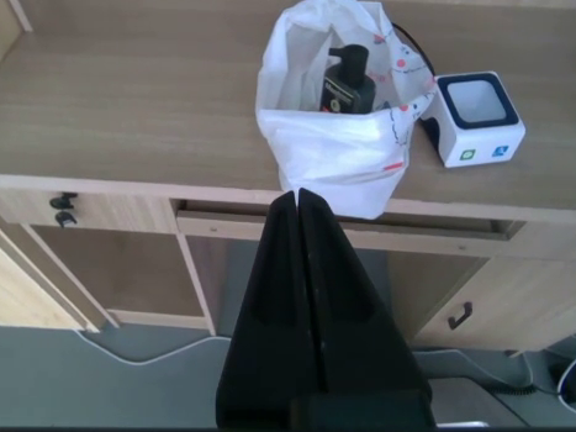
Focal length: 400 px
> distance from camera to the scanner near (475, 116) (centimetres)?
Roughly 53.9 centimetres from the viewpoint.
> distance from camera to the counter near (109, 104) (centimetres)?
Roughly 59.3 centimetres from the viewpoint.
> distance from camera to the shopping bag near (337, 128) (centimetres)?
Roughly 44.9 centimetres from the viewpoint.
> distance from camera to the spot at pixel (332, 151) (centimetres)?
Roughly 45.8 centimetres from the viewpoint.
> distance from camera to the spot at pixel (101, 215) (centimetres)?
Roughly 59.4 centimetres from the viewpoint.
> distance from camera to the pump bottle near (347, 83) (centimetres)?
Roughly 49.6 centimetres from the viewpoint.
